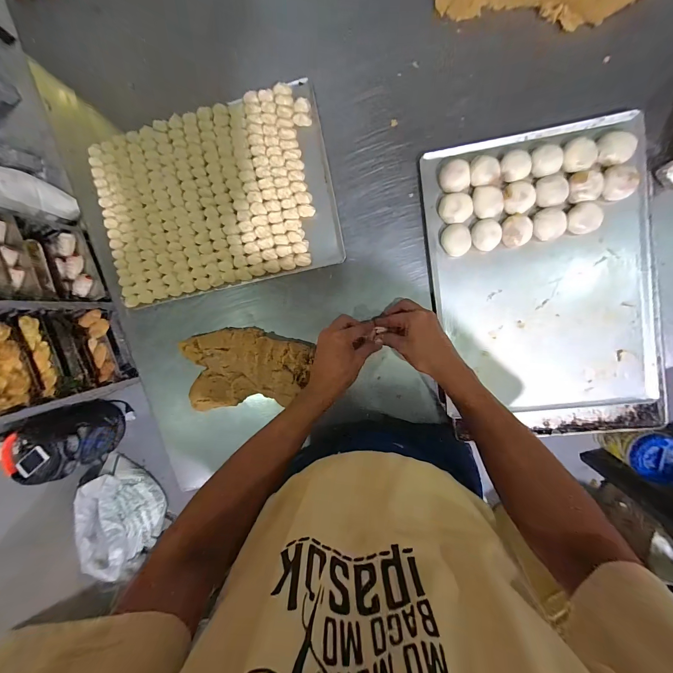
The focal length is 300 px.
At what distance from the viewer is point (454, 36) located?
52.4 centimetres

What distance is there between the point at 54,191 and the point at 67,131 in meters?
1.42

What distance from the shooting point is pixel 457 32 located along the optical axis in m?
0.52

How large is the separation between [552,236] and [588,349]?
0.20 metres

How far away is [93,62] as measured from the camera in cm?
65.7

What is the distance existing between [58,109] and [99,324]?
1145mm

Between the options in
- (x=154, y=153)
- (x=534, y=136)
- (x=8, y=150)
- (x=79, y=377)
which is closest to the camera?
(x=534, y=136)

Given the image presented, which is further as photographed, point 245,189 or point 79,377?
point 79,377

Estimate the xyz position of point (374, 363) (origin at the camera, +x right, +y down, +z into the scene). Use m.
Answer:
(0.073, 0.051, 0.587)

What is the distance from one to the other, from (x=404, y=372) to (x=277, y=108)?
21.46 inches

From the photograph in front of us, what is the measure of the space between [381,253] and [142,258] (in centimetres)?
48.6

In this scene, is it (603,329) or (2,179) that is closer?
(603,329)

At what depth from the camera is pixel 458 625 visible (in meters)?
0.20

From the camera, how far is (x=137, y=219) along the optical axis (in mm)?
615

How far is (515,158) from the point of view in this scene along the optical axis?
0.50 metres

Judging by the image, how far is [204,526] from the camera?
346 millimetres

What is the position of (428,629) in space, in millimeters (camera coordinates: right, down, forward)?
(60, 191, 198)

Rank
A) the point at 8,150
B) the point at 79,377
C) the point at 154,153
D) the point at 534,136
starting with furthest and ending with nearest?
the point at 8,150, the point at 79,377, the point at 154,153, the point at 534,136

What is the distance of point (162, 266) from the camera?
617mm

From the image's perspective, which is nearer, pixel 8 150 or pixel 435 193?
pixel 435 193

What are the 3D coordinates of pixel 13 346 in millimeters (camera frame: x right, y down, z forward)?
(-1250, 38, 1174)

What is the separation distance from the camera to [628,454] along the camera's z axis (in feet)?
3.84

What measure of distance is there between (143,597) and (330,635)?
212 mm
